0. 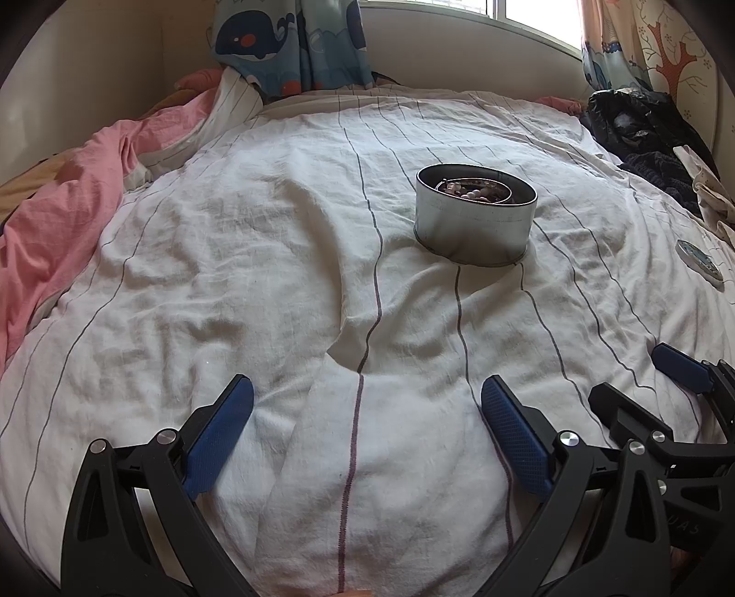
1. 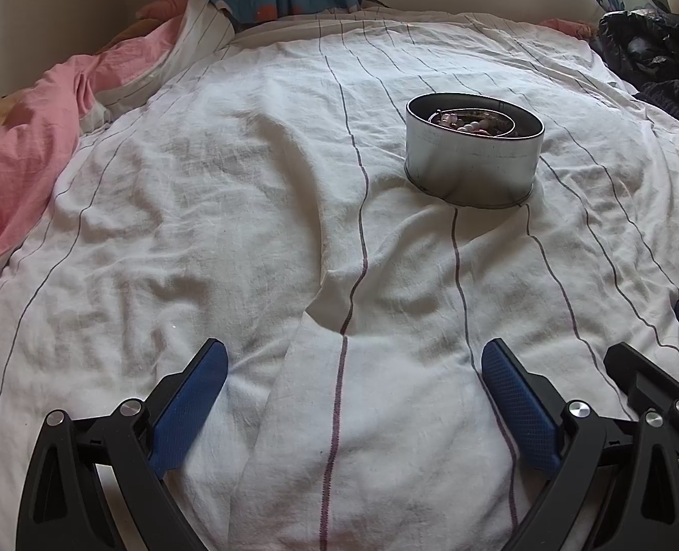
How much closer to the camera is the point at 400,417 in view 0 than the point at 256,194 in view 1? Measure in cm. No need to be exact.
8
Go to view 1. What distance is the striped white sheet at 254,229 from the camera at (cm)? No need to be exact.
16
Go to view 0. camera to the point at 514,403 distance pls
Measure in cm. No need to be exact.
8
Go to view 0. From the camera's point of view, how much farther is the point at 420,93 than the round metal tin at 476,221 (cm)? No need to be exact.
60
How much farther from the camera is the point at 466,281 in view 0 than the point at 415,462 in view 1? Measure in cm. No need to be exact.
9
